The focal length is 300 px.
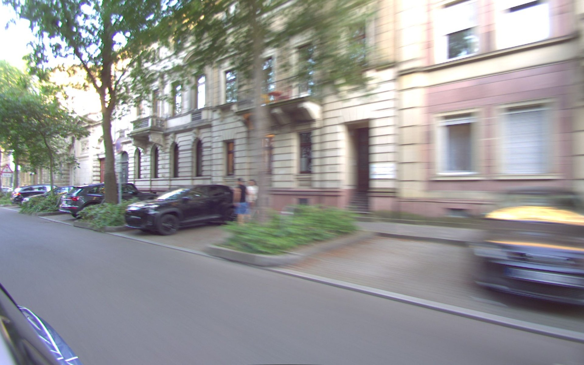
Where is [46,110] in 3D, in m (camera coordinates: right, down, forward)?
(-13.35, -3.83, 16.78)

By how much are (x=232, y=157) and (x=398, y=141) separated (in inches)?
381

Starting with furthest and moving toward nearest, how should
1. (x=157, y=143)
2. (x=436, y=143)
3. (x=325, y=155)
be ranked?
(x=157, y=143) > (x=325, y=155) > (x=436, y=143)

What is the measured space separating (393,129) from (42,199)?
67.8 ft

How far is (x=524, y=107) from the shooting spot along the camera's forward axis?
8.56 meters

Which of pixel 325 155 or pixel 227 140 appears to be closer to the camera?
pixel 325 155

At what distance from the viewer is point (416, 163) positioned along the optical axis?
10.1 metres

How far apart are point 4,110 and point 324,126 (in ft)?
55.6

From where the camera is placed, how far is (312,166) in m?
13.8

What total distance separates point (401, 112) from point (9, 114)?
19633 mm

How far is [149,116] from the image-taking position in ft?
71.5

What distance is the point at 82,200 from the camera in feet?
44.7

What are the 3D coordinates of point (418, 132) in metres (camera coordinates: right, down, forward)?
(4.37, -1.60, 10.10)

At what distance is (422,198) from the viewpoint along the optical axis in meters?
10.0

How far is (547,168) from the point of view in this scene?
824cm

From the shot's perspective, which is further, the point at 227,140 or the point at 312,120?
the point at 227,140

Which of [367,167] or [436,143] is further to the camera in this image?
[367,167]

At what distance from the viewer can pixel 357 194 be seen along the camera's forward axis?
12608mm

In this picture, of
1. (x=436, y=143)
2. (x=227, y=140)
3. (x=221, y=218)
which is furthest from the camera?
(x=227, y=140)

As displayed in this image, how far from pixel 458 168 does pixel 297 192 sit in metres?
6.18

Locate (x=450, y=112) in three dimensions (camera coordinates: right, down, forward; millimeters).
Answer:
(5166, -2131, 9604)

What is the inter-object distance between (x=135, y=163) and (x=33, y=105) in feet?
25.8

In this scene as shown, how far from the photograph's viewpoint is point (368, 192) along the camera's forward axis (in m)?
12.3
